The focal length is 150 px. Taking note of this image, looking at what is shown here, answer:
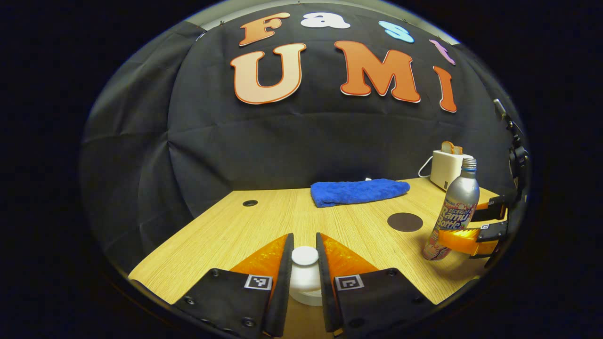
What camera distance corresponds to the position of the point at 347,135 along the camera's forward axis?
53.7cm

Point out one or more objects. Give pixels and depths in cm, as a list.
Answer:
- dark round coaster [405, 221]: 28.7 cm
- blue towel [360, 191]: 47.0 cm
- lid [305, 255]: 10.5 cm

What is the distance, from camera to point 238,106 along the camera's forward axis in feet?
1.70

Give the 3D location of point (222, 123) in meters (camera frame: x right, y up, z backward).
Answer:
(-0.331, 0.236, -0.536)

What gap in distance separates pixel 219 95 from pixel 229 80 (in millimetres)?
89

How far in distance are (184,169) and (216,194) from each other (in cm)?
20.5

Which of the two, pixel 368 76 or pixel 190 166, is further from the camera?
pixel 190 166

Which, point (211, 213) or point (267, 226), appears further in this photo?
point (211, 213)

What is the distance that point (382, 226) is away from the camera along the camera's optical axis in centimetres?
29.7

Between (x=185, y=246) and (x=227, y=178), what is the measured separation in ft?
1.38

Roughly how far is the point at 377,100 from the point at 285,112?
1.171ft

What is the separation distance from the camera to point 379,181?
525 mm

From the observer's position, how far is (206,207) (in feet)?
2.05

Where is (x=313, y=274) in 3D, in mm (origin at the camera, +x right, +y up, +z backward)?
(8, -83, -86)

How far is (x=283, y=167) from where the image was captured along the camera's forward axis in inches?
23.97

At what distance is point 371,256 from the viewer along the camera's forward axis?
209mm

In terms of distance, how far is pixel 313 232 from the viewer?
12.68 inches

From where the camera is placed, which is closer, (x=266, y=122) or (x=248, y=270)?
(x=248, y=270)
